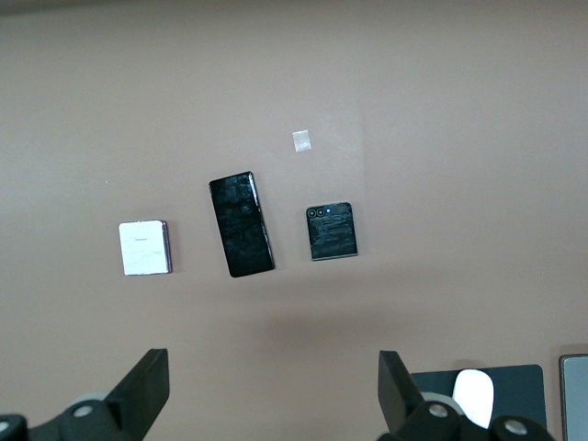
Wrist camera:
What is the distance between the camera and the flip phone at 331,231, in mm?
551 mm.
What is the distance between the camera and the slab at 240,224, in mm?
558 mm.
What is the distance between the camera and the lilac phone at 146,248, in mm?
566 mm.
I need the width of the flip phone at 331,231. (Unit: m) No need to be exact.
0.07 m.
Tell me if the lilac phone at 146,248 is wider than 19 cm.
Nope.
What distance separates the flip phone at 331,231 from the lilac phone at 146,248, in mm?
294 mm.
